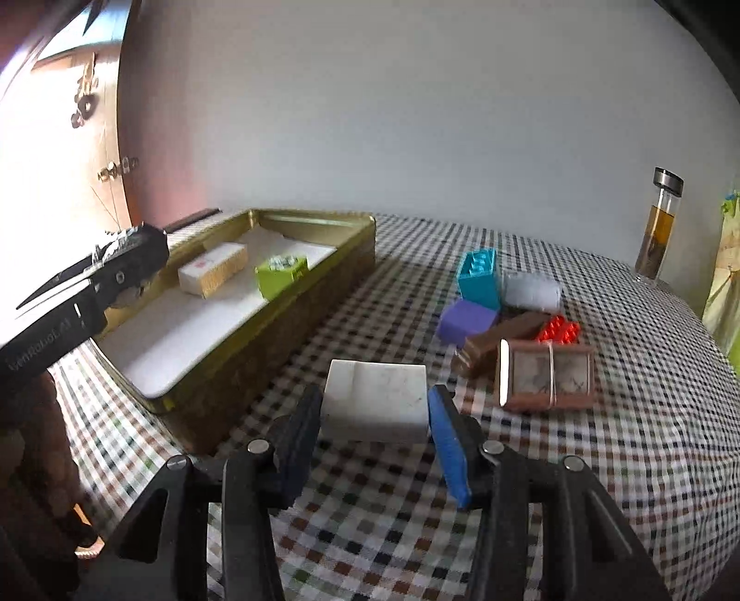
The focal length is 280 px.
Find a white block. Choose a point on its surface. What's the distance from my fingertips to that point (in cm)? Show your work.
Where the fingertips would meet: pixel (375, 396), depth ≈ 12.9 cm
White block: pixel (368, 416), depth ≈ 11.0 cm
Forward = object depth - fingertip depth = 11.0 - 12.9 = -1.9 cm
Right of the fingertips ≈ -0.3 cm
Down from the fingertips ≈ 0.3 cm
Distance = sqrt(forward^2 + right^2 + down^2) = sqrt((-1.9)^2 + (-0.3)^2 + 0.3^2) = 1.9 cm
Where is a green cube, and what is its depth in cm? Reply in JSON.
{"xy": [281, 270], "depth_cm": 23.1}
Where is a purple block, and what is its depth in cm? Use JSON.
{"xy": [466, 318], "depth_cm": 20.6}
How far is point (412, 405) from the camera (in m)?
0.113
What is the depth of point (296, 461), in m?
0.074
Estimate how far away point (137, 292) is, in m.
0.115
